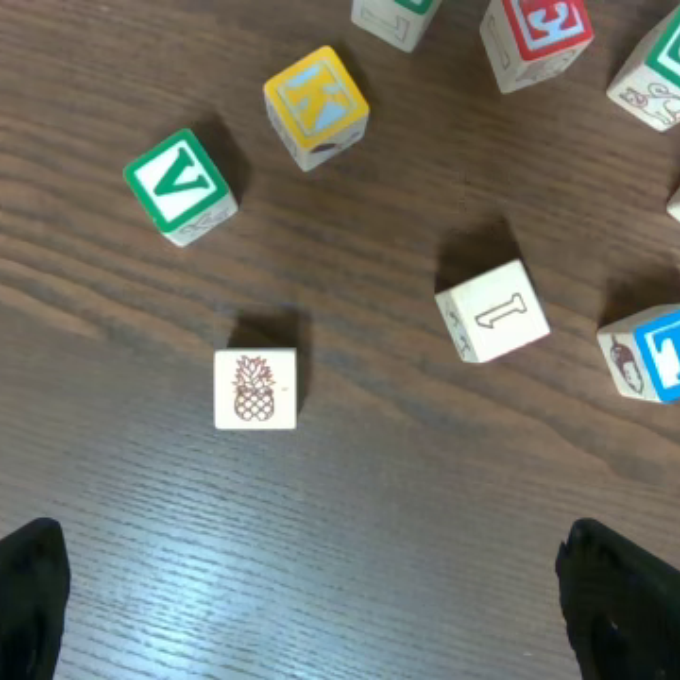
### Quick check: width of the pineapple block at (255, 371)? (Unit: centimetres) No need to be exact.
3 centimetres

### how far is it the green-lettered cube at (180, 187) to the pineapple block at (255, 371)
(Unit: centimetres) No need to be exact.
Somewhere around 7 centimetres.

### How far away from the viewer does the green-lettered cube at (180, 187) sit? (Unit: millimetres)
Around 228 millimetres.

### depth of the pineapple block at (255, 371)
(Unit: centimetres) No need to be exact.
Around 23 centimetres.

